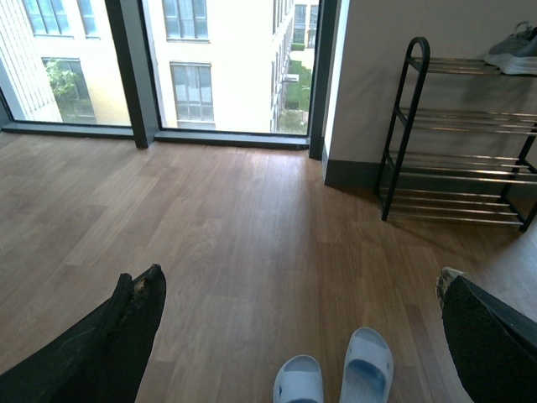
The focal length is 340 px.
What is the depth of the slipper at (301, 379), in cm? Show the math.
Real size ~ 8.2 cm
Edges: (276, 379), (321, 379)
Size in the image = 321 - 276 = 45 px
Distance from the camera = focal length * real size / size in the image = 340 * 8.2 / 45 = 62.0 cm
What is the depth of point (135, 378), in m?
0.083
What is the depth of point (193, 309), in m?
0.756
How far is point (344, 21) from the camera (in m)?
0.995
